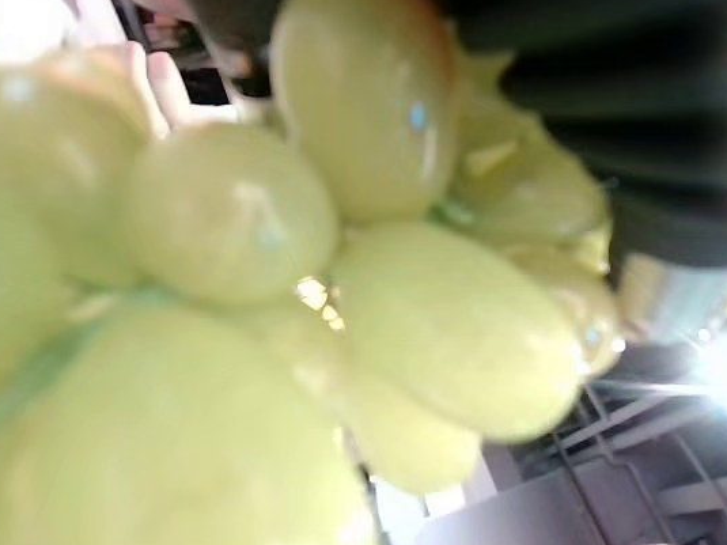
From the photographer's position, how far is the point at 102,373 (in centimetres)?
4.2

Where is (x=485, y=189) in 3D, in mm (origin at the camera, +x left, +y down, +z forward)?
(-25, -17, 86)

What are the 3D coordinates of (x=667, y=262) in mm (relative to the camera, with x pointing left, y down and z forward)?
(-54, -2, 73)

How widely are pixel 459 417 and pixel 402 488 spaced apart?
28 millimetres

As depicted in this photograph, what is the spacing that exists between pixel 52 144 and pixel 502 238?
7.8 centimetres

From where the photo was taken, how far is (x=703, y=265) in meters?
0.069

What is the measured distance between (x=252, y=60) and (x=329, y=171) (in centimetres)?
2.3

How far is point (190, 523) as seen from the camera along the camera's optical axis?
3.9 centimetres

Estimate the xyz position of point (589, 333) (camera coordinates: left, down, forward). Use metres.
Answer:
(-0.043, 0.012, 0.079)

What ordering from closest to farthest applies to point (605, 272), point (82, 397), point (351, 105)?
point (82, 397)
point (351, 105)
point (605, 272)

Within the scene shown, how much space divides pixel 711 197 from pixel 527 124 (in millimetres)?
31

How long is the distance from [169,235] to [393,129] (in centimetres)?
3.6

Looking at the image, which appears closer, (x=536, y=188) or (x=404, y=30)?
(x=404, y=30)

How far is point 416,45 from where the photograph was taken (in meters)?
0.063

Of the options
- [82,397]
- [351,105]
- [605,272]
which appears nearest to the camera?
[82,397]

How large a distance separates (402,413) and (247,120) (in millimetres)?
57

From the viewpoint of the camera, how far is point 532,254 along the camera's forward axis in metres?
0.087

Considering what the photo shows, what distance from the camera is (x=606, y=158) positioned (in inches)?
2.50

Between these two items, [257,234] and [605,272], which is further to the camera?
[605,272]

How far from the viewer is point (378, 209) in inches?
2.87

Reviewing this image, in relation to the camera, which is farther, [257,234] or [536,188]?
[536,188]

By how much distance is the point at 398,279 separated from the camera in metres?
0.070

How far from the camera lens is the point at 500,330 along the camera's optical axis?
68mm
